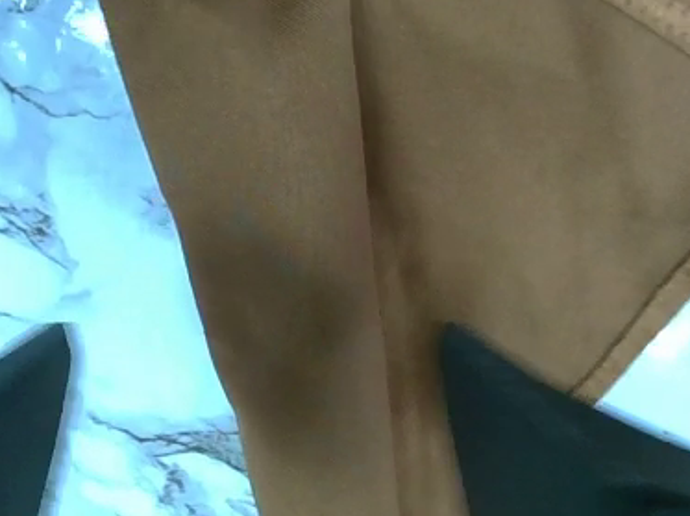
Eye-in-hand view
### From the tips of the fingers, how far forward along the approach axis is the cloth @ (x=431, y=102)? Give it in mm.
57

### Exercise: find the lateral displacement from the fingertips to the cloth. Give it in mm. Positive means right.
+42

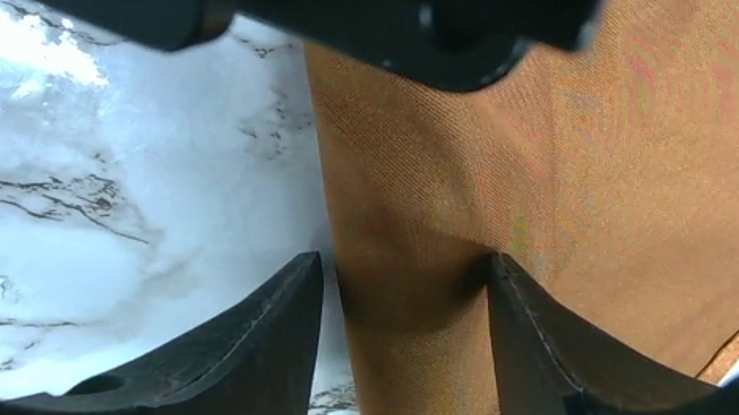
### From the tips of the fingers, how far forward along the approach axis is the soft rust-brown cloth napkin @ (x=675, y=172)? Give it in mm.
30

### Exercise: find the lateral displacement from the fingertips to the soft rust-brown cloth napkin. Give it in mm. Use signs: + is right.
+73

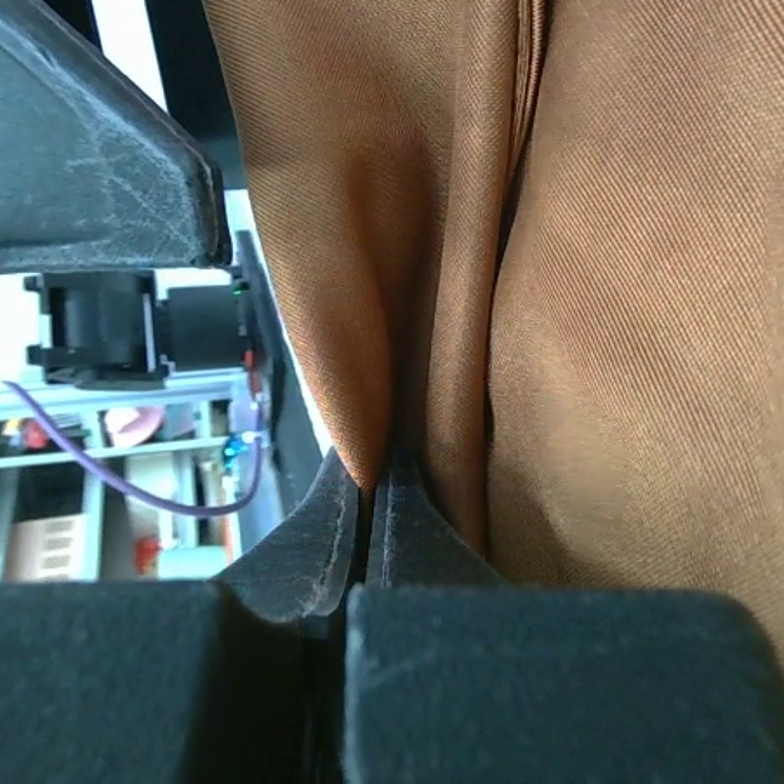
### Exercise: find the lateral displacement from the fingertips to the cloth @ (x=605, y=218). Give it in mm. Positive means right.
+34

